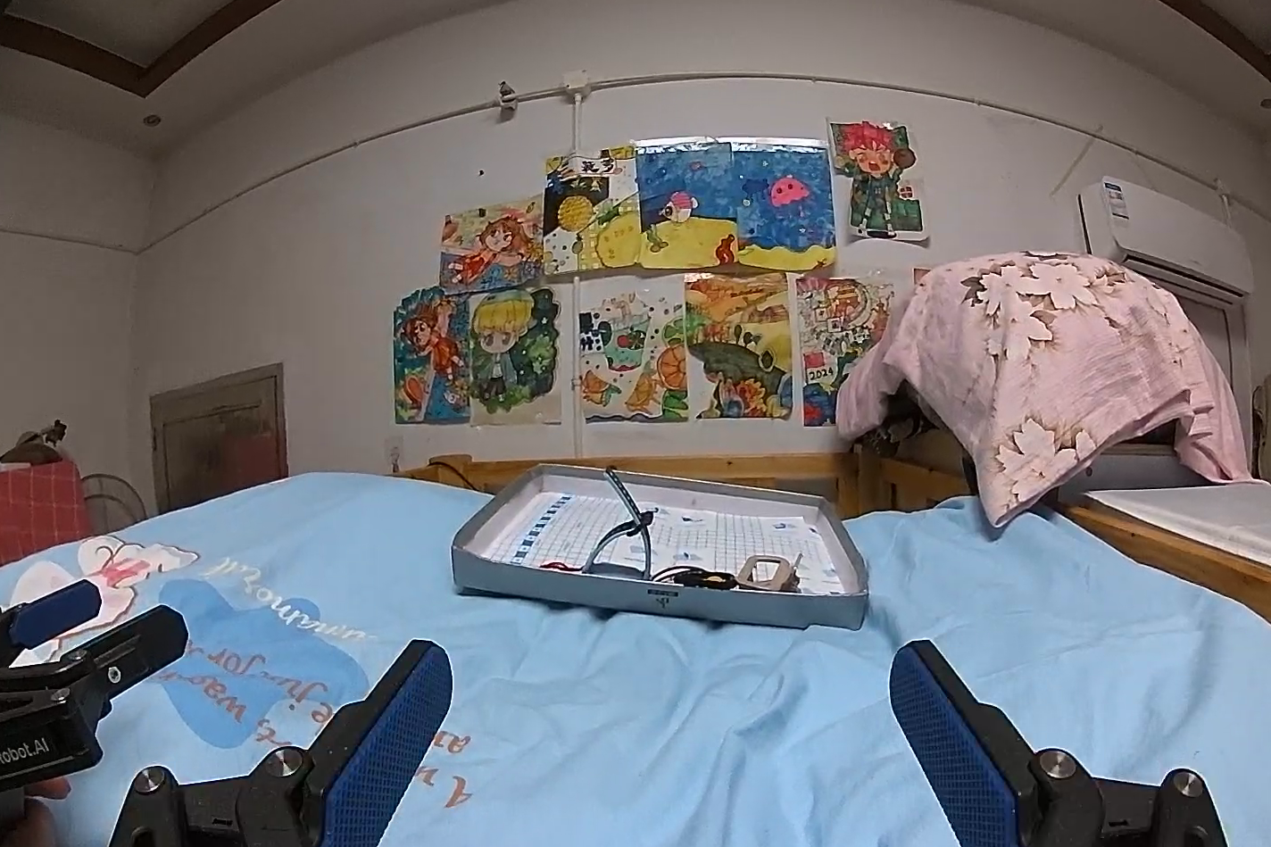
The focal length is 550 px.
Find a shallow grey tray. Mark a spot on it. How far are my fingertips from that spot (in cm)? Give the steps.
Where the fingertips would meet: at (670, 644), depth ~ 12.9 cm
Shallow grey tray: at (519, 583), depth ~ 43.2 cm
Ahead = object depth - fingertip depth = 43.2 - 12.9 = 30.3 cm
Right of the fingertips ~ -11.9 cm
Down from the fingertips ~ 3.6 cm
Straight-line distance = sqrt(ahead**2 + right**2 + down**2) = sqrt(30.3**2 + (-11.9)**2 + 3.6**2) = 32.8 cm
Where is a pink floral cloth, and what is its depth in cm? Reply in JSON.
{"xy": [1046, 364], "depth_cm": 49.4}
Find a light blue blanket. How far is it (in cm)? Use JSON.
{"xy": [707, 784], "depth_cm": 22.2}
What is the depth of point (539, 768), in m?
0.238
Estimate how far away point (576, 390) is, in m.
1.352
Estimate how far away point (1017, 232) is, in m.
1.171
